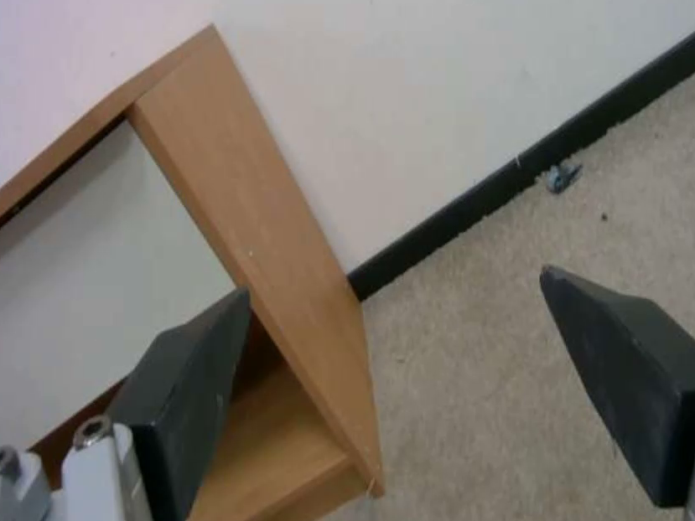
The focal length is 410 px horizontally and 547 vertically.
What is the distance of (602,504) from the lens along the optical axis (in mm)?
392

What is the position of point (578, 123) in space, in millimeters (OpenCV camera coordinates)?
(433, -193, 743)

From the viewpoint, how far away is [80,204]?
1.199 ft

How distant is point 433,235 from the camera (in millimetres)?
786

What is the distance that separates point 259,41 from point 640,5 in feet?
2.16

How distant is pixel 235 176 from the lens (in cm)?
48.4

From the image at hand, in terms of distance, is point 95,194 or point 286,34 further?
point 286,34

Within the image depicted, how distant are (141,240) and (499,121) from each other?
24.23 inches

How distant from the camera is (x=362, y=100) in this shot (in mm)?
700

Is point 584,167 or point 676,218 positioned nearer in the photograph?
point 676,218

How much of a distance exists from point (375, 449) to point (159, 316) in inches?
11.92

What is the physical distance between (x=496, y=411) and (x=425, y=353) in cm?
14.4

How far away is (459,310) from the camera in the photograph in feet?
2.13

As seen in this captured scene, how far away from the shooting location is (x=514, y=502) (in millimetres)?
438

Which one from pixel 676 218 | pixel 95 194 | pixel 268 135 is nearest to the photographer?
pixel 95 194

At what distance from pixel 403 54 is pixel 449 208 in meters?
0.24

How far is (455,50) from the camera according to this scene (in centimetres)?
68.2

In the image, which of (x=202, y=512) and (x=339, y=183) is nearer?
(x=202, y=512)

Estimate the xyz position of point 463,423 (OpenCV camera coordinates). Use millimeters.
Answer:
(151, 160, 529)

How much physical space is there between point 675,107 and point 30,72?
1041 millimetres

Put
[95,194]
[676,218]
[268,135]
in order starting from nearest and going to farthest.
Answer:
[95,194] < [676,218] < [268,135]

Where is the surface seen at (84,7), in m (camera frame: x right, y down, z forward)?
(-0.386, -0.279, 0.608)

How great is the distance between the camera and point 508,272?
2.105ft
